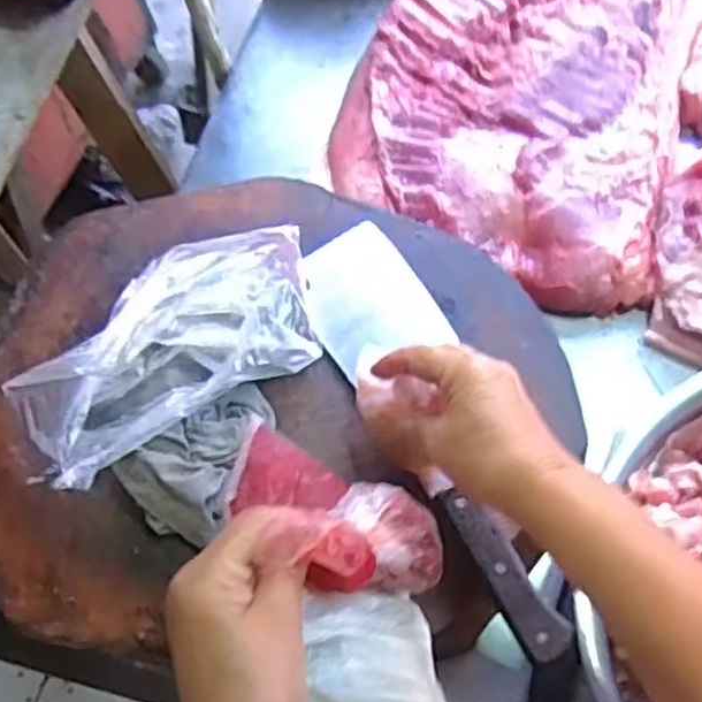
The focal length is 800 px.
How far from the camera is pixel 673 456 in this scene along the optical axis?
22.19 inches

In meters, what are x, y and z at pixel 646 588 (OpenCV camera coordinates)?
(0.137, 0.110, 0.343)

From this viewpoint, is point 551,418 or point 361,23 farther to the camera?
point 361,23

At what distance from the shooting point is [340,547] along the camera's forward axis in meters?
0.363

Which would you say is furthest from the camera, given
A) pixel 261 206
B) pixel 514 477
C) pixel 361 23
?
pixel 361 23

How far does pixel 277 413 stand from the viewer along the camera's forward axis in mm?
610

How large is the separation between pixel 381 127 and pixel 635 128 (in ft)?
0.767

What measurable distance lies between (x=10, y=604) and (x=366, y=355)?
11.91 inches

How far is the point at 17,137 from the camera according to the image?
69.5 centimetres

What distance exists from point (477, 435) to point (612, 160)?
433 mm

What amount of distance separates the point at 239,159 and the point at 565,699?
59.1 centimetres

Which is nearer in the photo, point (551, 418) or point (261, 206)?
point (551, 418)

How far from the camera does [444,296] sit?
645mm

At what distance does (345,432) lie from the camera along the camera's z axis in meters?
0.593

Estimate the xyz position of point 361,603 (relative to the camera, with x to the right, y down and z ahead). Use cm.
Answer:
(0.6, 13.3, 40.3)

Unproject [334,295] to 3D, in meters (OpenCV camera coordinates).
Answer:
(-0.009, -0.038, 0.645)

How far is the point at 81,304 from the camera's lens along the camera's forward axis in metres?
0.670

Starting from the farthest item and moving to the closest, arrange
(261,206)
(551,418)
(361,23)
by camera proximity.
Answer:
(361,23), (261,206), (551,418)

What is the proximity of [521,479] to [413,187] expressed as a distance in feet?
1.317

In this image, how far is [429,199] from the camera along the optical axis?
2.414 feet

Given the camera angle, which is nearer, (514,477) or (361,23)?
(514,477)

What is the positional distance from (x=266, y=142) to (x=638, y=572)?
0.621 m

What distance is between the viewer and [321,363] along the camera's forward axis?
2.040ft
